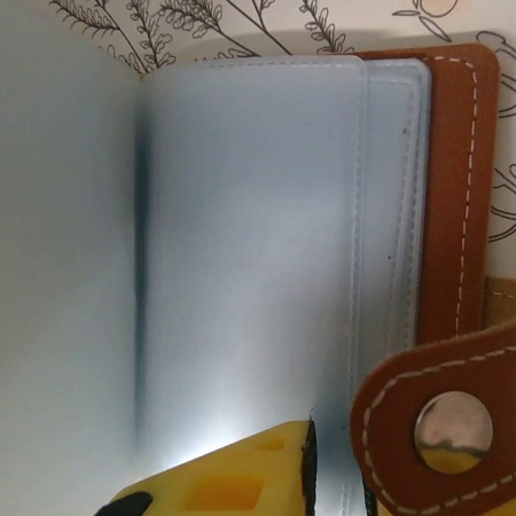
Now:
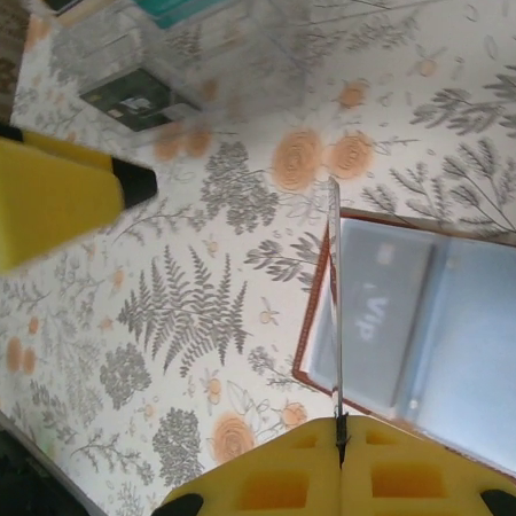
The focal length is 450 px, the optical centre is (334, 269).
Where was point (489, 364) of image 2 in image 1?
[293, 369]
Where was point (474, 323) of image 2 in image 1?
[248, 289]
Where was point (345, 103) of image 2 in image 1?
out of view
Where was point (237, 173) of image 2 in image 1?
out of view
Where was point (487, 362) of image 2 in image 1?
[291, 367]
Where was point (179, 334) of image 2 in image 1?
out of view
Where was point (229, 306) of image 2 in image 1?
out of view
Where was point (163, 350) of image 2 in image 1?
out of view
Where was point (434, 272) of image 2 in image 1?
[152, 193]
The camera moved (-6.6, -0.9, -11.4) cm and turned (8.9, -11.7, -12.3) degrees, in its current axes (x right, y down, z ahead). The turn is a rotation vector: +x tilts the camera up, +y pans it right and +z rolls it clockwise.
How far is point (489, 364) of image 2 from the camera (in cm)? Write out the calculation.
Match in image 1: (293, 369)
Lens distortion: small
With the camera's turn undone = (293, 369) rotated by (-8.9, 11.7, 12.3) degrees = (356, 443)
Shift in x = 356 − 489 = -133 px
Pixels from centre = 356 − 334 = 22 px
Depth = (focal length × move right − pixels from centre × move ahead) ÷ shift = (450 × (-6.6) − 22 × (-11.4)) ÷ (-133) = (-2970 − (-250.8)) ÷ (-133) = -2719.2 ÷ (-133) = 20.4 cm
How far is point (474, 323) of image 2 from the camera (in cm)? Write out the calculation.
Match in image 1: (248, 289)
Lens distortion: small
With the camera's turn undone = (248, 289) rotated by (-8.9, 11.7, 12.3) degrees = (330, 350)
Shift in x = 330 − 474 = -144 px
Pixels from centre = 330 − 334 = -4 px
Depth = (focal length × move right − pixels from centre × move ahead) ÷ shift = (450 × (-6.6) − (-4) × (-11.4)) ÷ (-144) = (-2970 − 45.6) ÷ (-144) = -3015.6 ÷ (-144) = 20.9 cm
